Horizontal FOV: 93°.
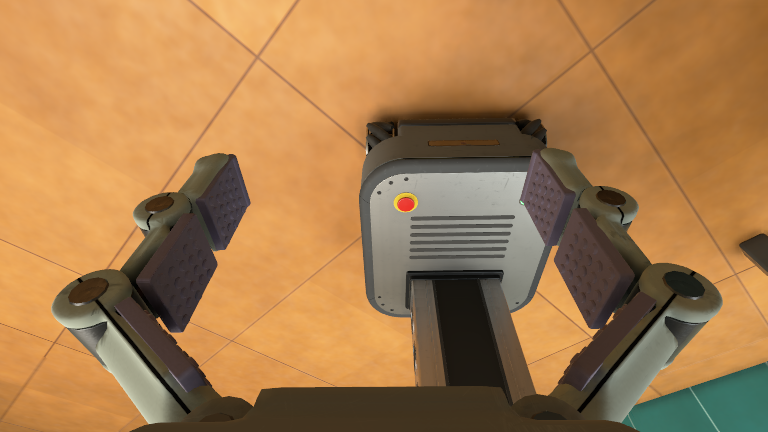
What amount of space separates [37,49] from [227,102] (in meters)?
0.388

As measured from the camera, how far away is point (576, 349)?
1.486 meters

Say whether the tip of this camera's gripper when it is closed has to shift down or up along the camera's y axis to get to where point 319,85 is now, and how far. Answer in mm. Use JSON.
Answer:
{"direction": "up", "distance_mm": 277}

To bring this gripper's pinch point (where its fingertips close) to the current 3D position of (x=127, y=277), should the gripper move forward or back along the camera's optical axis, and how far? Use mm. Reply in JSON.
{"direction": "back", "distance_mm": 51}

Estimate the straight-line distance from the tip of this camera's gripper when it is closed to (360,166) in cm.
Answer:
82.2

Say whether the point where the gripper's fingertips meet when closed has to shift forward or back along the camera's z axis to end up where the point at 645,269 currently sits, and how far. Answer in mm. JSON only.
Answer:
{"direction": "back", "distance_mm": 54}

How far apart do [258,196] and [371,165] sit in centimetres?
43.9

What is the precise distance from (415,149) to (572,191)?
60.6 cm

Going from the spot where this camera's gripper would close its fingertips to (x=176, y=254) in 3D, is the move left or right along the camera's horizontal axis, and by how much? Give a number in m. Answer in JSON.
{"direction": "left", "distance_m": 0.054}

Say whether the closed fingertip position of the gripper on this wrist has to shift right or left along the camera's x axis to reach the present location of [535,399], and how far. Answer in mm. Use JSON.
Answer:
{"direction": "right", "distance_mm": 26}

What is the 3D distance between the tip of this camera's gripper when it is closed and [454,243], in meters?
0.663

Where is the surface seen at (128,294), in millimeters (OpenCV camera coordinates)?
(-59, 18, 85)

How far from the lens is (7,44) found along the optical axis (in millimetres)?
768

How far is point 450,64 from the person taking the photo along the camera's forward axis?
792 millimetres

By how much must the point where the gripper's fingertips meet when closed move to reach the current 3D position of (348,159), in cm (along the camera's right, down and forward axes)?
(-9.1, -12.9, 79.9)

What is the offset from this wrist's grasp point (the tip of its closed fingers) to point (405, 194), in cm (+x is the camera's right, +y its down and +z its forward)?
(4.1, -2.6, 56.2)

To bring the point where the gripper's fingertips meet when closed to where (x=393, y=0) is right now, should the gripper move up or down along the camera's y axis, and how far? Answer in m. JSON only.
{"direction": "up", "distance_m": 0.406}

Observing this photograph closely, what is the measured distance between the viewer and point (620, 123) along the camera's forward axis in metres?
0.877

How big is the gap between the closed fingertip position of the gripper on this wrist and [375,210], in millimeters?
589

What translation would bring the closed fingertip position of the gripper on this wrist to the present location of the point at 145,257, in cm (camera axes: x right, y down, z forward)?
(-6.1, 2.6, -4.5)
